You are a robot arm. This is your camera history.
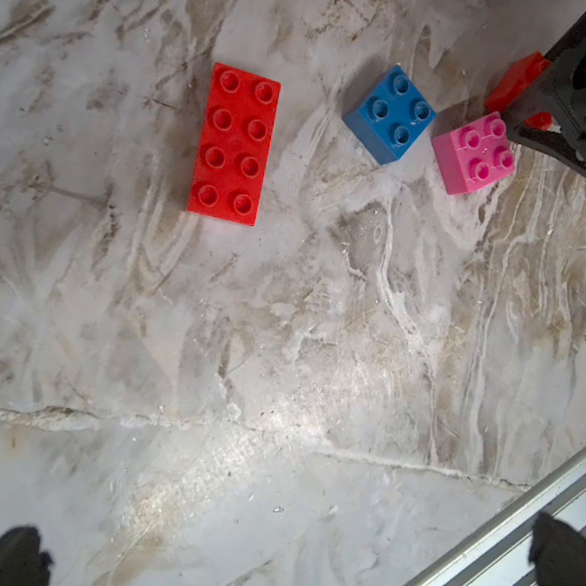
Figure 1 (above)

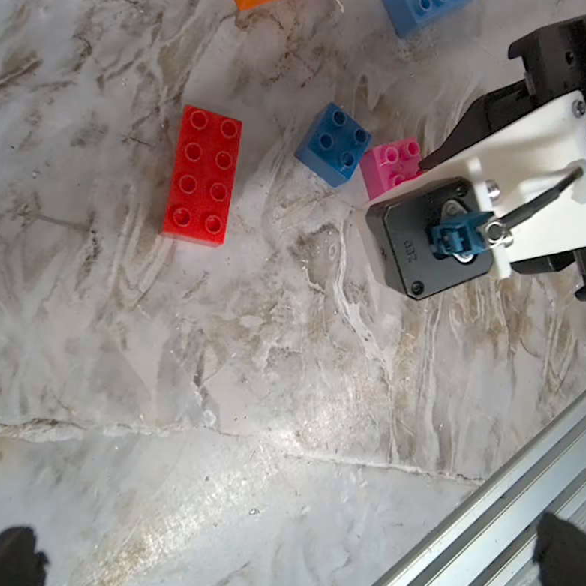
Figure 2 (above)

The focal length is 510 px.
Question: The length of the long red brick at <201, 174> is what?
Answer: 65 mm

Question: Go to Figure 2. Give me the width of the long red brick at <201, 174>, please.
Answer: 31 mm

